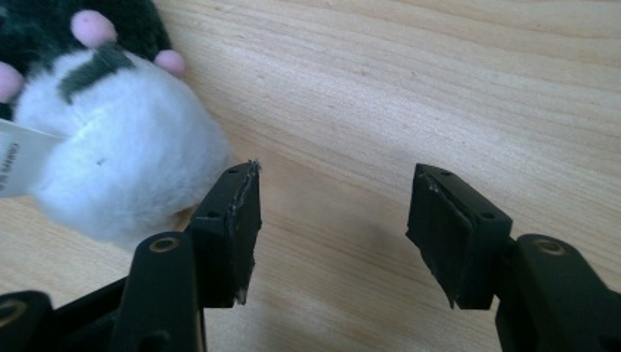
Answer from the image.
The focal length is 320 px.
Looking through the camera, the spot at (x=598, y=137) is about 12.2 cm away.
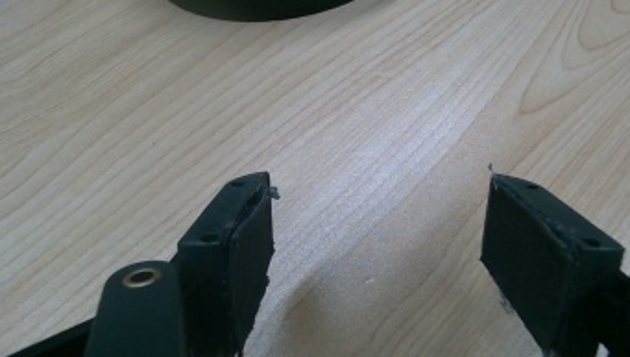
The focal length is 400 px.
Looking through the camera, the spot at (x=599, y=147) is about 13.0 cm away.
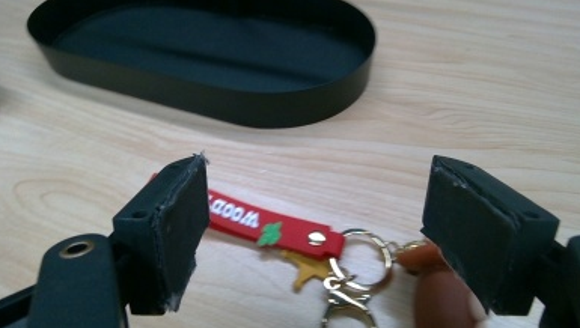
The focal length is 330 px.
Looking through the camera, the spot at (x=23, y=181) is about 19.4 cm away.
